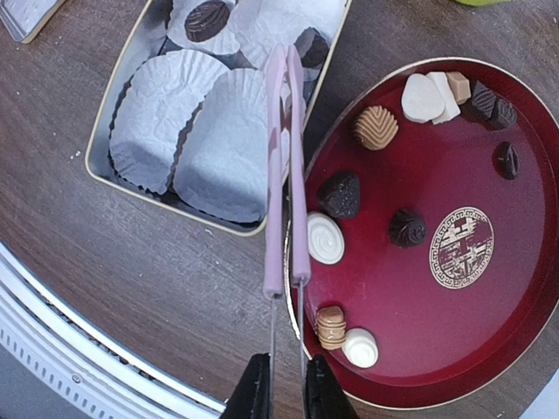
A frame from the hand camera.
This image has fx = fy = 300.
Of the two, the red tray and the chocolate located at (338, 195), which one is farther back? Answer: The red tray
Can you tell whether the chocolate located at (338, 195) is broader than 40 mm? Return a boolean. Answer: False
